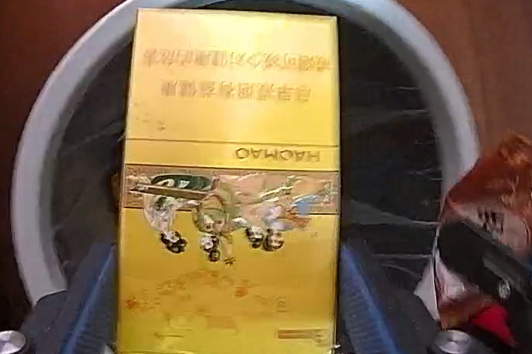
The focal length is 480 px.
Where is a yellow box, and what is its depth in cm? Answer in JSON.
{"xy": [229, 209], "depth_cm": 11.7}
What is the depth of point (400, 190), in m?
0.294
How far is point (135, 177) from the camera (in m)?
0.118
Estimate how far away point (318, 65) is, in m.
0.127
